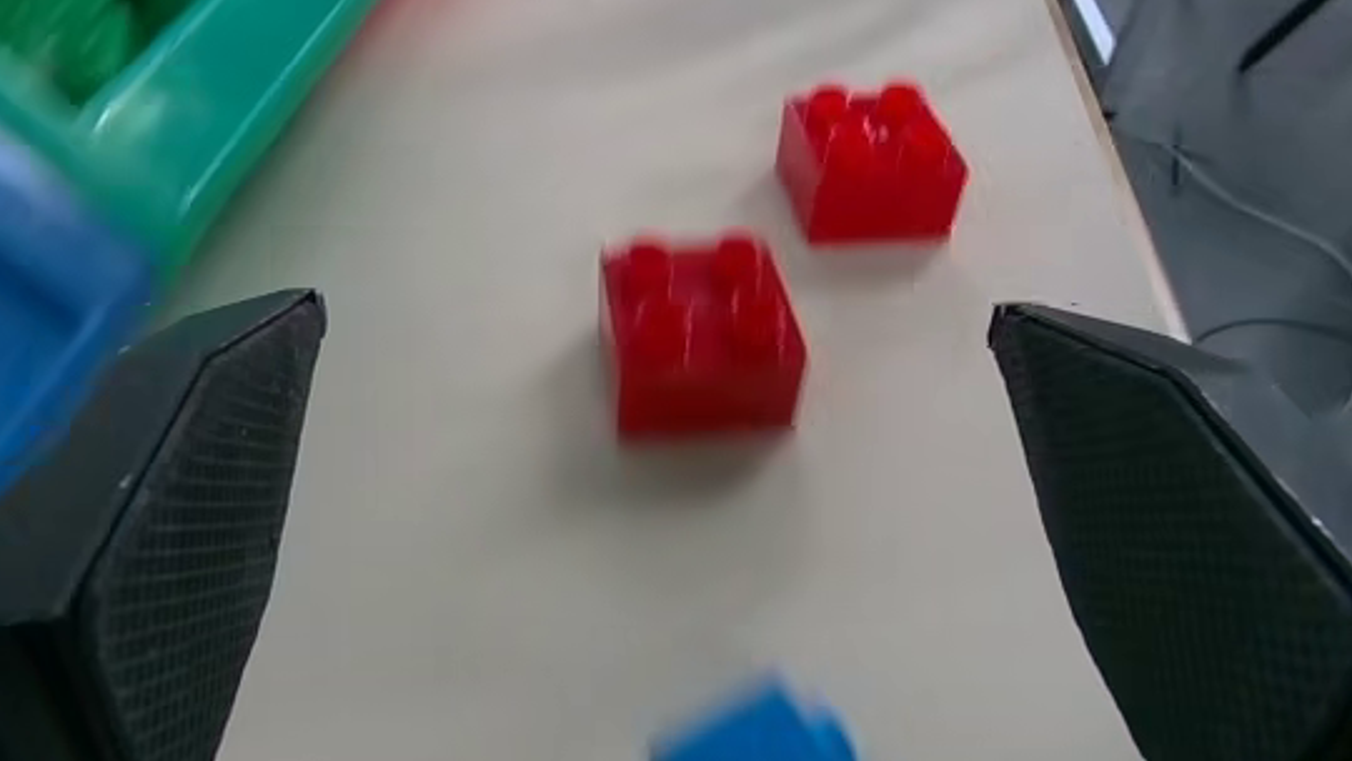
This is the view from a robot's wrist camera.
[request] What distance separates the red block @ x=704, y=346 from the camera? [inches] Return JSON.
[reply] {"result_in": 6.7}
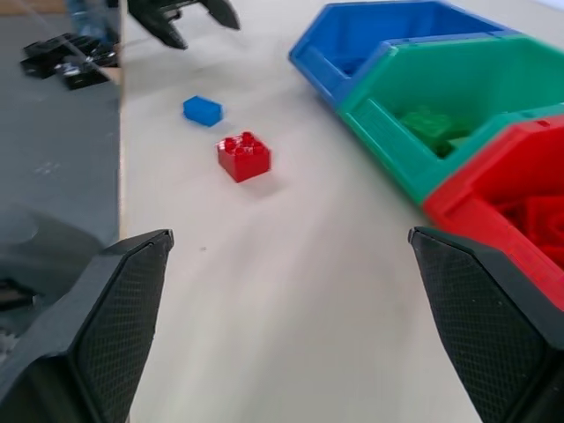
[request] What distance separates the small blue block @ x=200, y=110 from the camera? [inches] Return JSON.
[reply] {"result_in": 12.2}
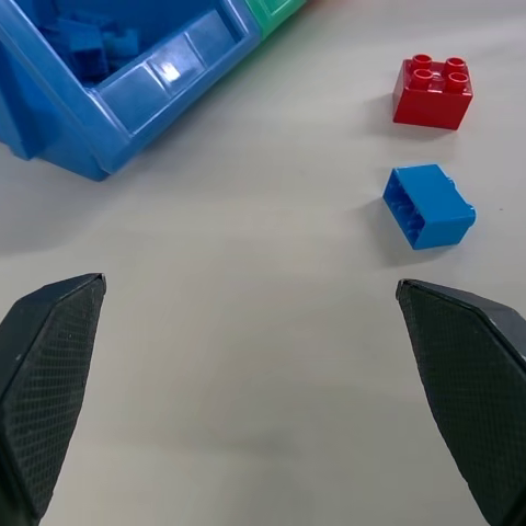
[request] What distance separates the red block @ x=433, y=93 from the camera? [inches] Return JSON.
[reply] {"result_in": 8.2}
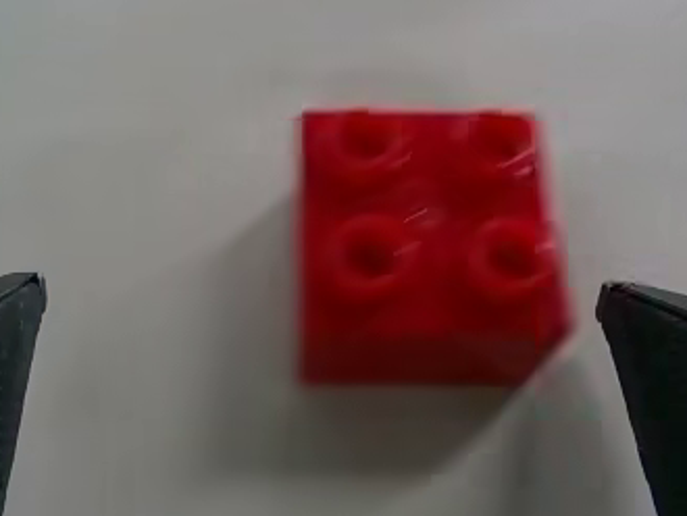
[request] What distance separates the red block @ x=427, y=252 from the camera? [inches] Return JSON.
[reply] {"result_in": 4.1}
